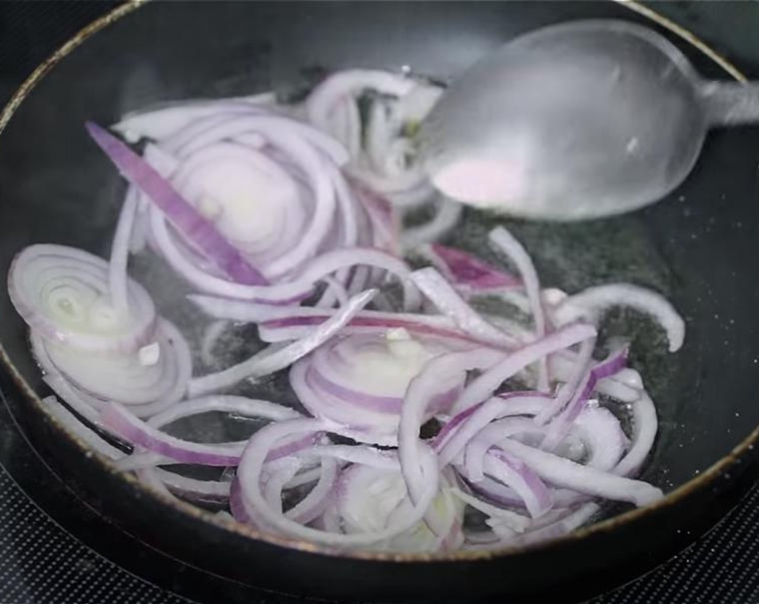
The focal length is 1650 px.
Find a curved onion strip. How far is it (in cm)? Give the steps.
Position in the image: (182, 446)
Edges: (103, 425), (311, 444)
Span in pixels = √((311 − 103)² + (444 − 425)²) = 209 px
Physical span ≈ 5.0 cm
Depth = focal length × physical span ÷ span in pixels = 1650 × 5.0 ÷ 209 = 39.5 cm
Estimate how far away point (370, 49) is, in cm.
48.6
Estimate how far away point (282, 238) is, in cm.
45.0
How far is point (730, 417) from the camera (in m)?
0.417
